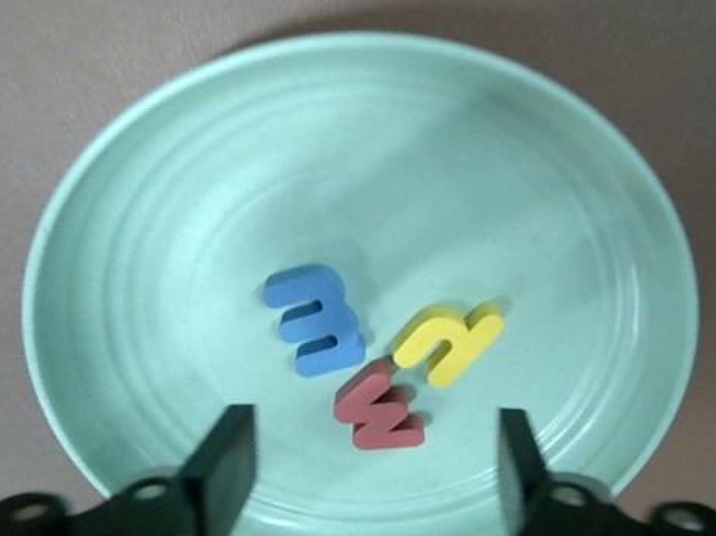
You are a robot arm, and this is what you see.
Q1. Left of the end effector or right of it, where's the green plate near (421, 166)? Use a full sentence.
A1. Horizontally, the green plate is offset from the gripper to the right.

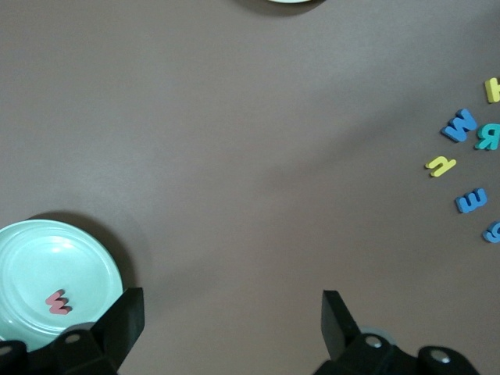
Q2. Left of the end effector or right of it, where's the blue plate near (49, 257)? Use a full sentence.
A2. Horizontally, the blue plate is offset from the gripper to the left.

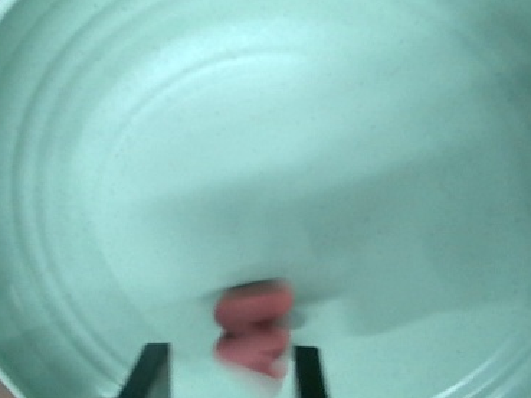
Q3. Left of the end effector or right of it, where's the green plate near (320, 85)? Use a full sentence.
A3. Horizontally, the green plate is offset from the gripper to the right.

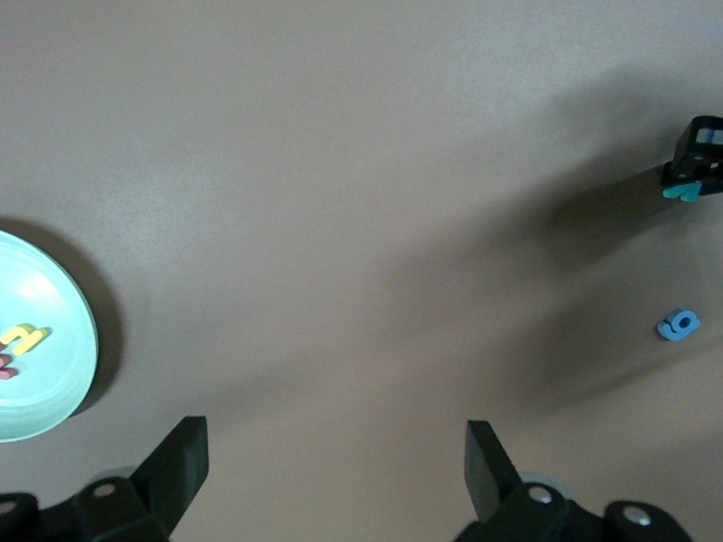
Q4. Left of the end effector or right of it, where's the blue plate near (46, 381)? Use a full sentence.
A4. Horizontally, the blue plate is offset from the gripper to the left.

